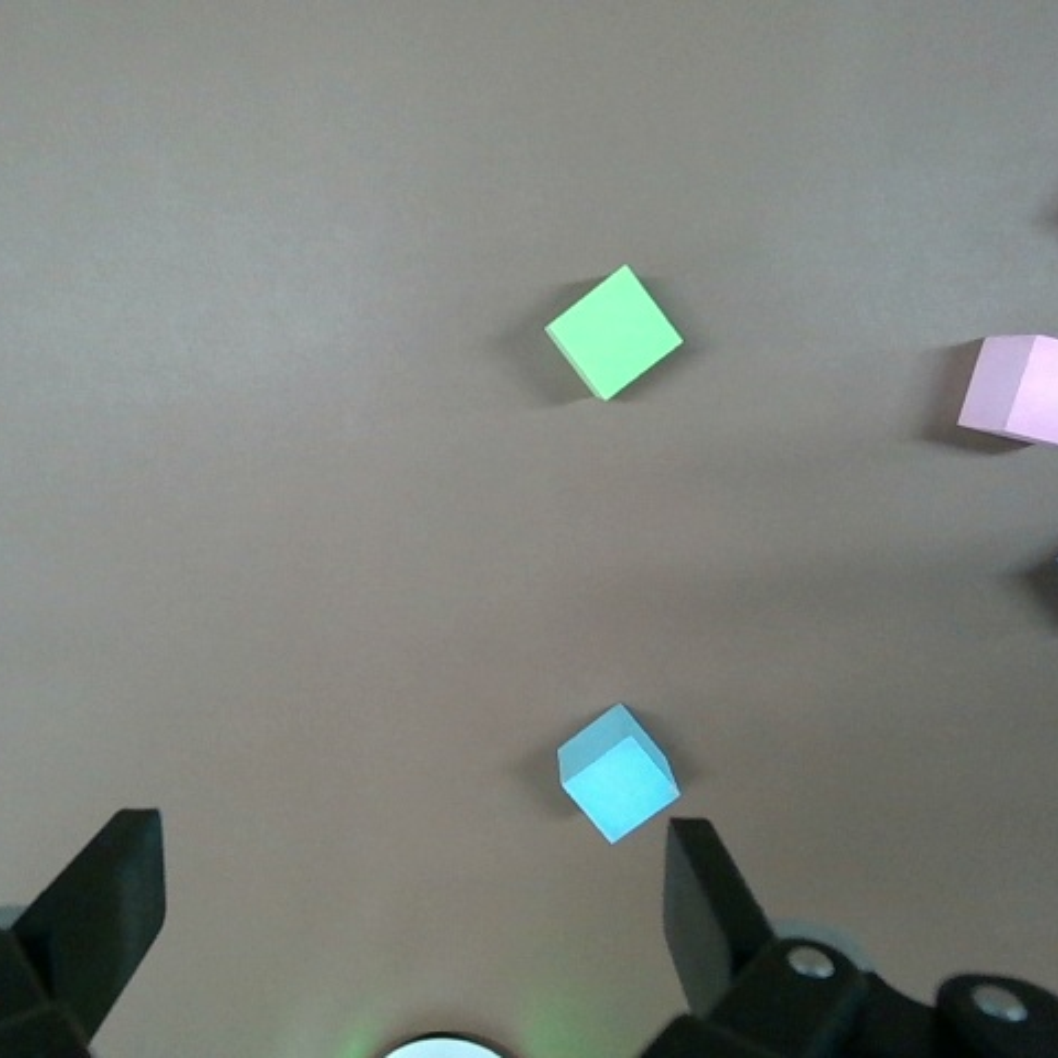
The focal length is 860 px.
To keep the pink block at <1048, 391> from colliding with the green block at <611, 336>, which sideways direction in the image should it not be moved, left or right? left
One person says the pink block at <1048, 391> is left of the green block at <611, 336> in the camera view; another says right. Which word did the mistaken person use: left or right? left
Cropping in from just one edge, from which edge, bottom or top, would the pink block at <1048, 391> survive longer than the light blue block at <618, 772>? bottom
